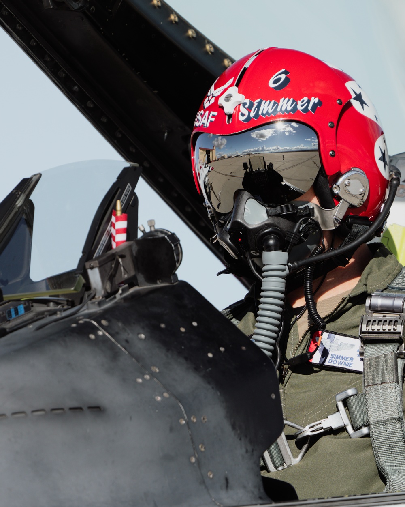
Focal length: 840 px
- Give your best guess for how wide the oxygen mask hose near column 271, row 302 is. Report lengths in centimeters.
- 3.2 cm
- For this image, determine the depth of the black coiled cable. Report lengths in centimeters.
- 120.4 cm
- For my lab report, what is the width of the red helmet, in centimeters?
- 22.0 cm
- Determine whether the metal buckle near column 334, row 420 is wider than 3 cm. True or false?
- True
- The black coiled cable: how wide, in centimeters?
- 1.3 cm
